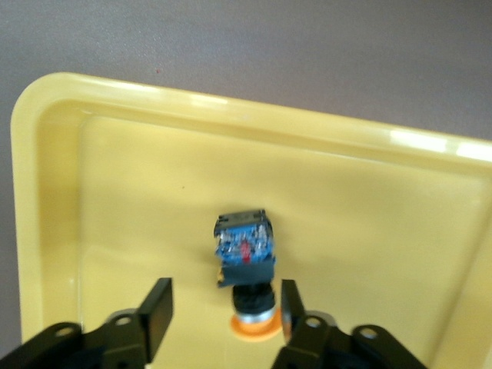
* **the yellow tray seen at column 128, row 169 lateral side relative to the gripper:** Left.
* **the yellow tray approach depth from the fingertips:** 0.05 m.
